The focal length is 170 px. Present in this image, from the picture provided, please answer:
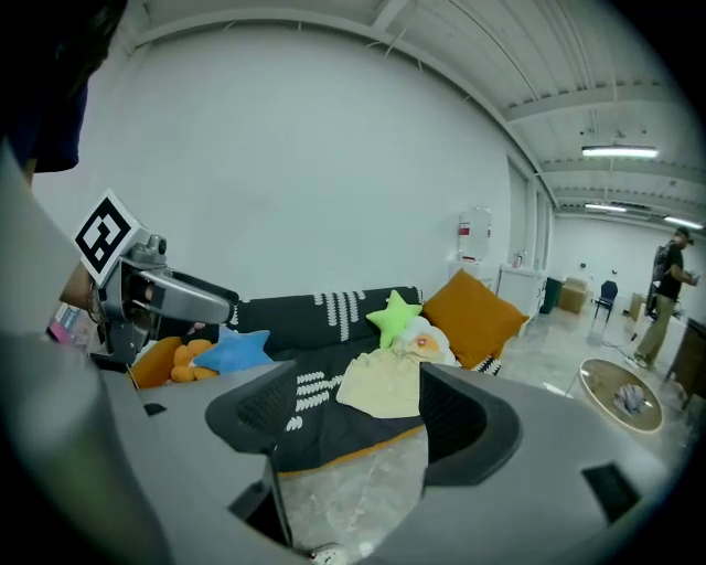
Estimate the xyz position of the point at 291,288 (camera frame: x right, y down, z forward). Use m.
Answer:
(-0.353, 0.039, 0.907)

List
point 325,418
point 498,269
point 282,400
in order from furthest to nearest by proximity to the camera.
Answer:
point 498,269 > point 325,418 > point 282,400

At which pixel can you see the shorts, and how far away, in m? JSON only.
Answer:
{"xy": [385, 387], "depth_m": 0.593}

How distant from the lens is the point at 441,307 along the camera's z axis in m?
0.929

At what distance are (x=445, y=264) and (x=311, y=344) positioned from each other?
1211 mm

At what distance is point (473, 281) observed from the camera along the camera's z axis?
842 millimetres

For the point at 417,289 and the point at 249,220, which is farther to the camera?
the point at 417,289

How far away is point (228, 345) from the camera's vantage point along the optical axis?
23.76 inches

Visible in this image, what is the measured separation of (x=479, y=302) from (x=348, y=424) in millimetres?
819

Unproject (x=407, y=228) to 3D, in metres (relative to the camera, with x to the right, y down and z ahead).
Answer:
(0.371, -0.368, 1.106)

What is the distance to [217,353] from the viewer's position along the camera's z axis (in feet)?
1.830

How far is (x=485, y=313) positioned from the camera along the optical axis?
69.3 cm

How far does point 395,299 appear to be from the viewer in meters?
1.020

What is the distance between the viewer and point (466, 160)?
3.970 ft

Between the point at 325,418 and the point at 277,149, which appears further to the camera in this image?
the point at 277,149

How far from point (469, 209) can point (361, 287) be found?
1121 millimetres

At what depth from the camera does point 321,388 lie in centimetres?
59.8

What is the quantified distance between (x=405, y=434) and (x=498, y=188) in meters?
2.512
